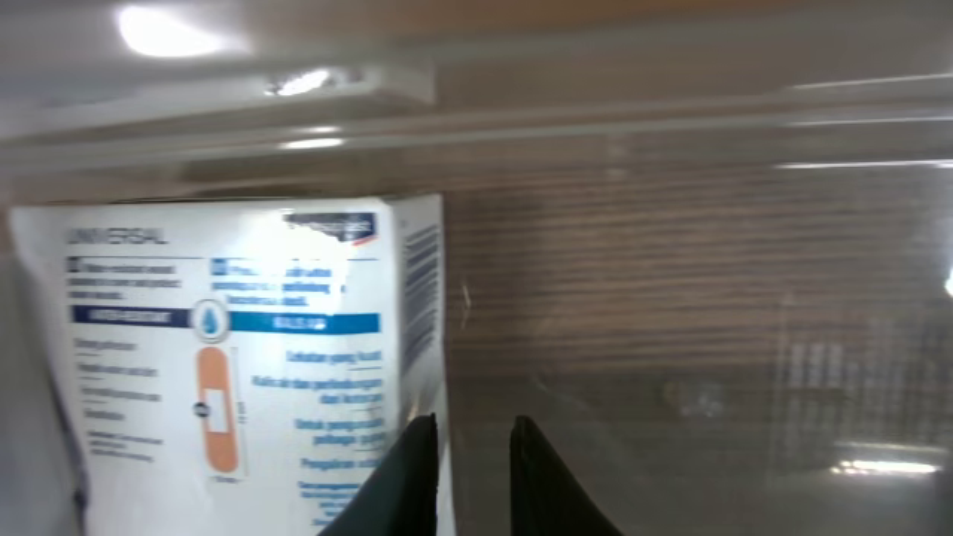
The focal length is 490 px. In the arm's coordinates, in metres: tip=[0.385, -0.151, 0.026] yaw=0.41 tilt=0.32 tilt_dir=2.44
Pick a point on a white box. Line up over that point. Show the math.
White box: at (243, 313)
Where the gripper would land: (494, 375)
Gap right in the picture ≈ -0.037 m
Gap up in the picture ≈ 0.028 m
Picture right, in the arm's axes = (cos(yaw), sin(yaw)) = (cos(0.41), sin(0.41)) = (0.917, 0.399)
Picture up, in the arm's axes = (-sin(yaw), cos(yaw)) = (-0.399, 0.917)
Move = gap right * picture right + gap up * picture up = -0.037 * (0.917, 0.399) + 0.028 * (-0.399, 0.917) = (-0.045, 0.011) m
Target = tip + move = (0.385, -0.151) + (-0.045, 0.011) = (0.340, -0.140) m
Length of the move = sqrt((-0.045)^2 + 0.011^2) = 0.046 m
Lined up before moving (within 0.02 m)? 0.046 >= 0.02, so no
